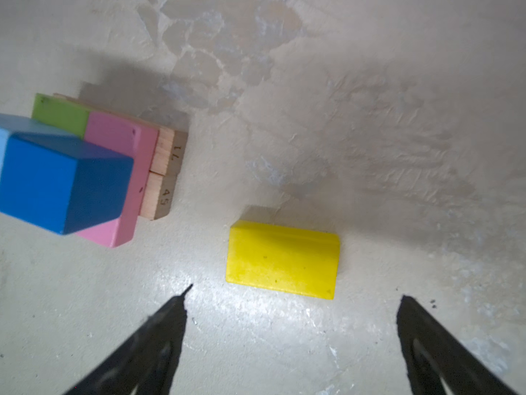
**Question:** Gripper-frame vertical error to the dark-blue cube?
**Answer:** To bring the jaws onto the dark-blue cube vertically in the wrist view, the gripper should travel 4.4 centimetres up.

**Question:** does the yellow block fall within 2 centimetres of gripper tips
(yes/no)
**Answer:** No.

**Question:** In the approach direction, what's the distance between the fingertips and the dark-blue cube?
**Answer:** Depth-wise, along the approach, the dark-blue cube lies in front of the fingers by 2.0 centimetres.

**Question:** Is the gripper to the left of the dark-blue cube in the image? (yes/no)
**Answer:** No.

